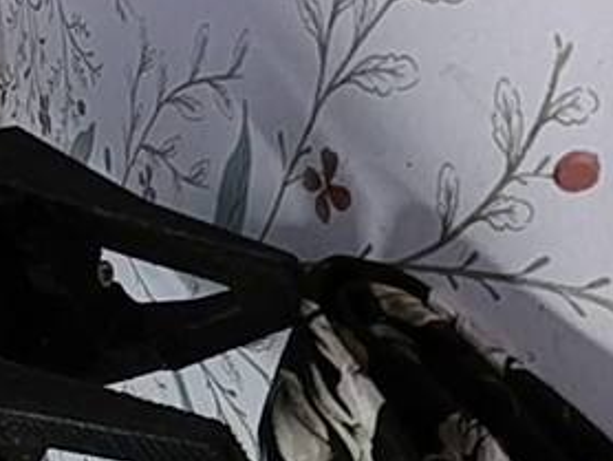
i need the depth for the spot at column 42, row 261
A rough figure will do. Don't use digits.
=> Sixteen centimetres.
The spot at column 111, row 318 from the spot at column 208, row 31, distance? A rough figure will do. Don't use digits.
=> Seven centimetres.
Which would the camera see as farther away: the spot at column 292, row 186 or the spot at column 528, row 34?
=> The spot at column 292, row 186.
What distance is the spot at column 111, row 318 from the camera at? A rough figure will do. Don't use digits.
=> Seventeen centimetres.
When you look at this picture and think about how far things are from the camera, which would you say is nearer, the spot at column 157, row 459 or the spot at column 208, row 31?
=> The spot at column 157, row 459.
